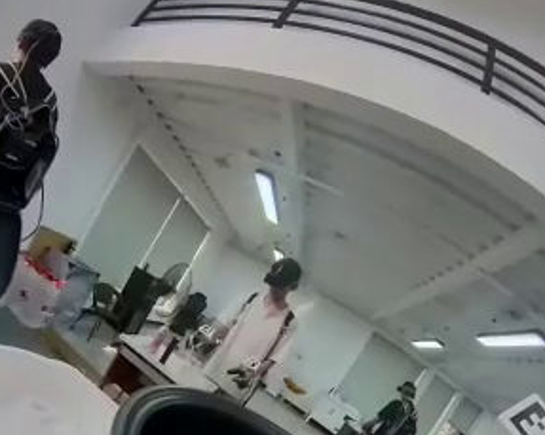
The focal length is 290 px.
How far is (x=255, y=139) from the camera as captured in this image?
3.173m

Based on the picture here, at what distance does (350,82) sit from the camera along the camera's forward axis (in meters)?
1.823

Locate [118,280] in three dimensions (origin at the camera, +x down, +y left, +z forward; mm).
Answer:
(876, 2332, 3955)

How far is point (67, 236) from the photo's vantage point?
2.783 m

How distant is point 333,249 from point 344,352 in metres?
1.987

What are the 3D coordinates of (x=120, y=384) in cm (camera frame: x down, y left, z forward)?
(100.4, 88.5, 137.3)

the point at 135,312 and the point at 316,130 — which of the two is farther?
the point at 135,312

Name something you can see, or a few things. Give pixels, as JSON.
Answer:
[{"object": "steamer tray", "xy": [10, 405]}]

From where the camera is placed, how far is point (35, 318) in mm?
1698

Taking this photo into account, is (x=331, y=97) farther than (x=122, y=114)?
No

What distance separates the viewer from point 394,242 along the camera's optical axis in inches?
136.70

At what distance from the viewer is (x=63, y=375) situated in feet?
0.940

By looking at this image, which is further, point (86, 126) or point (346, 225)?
point (346, 225)

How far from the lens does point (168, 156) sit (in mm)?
4043

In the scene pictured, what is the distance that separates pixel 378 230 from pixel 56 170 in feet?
11.472

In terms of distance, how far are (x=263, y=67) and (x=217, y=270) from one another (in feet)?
13.024

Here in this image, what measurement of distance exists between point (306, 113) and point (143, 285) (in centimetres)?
302.0

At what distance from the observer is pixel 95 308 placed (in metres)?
2.979
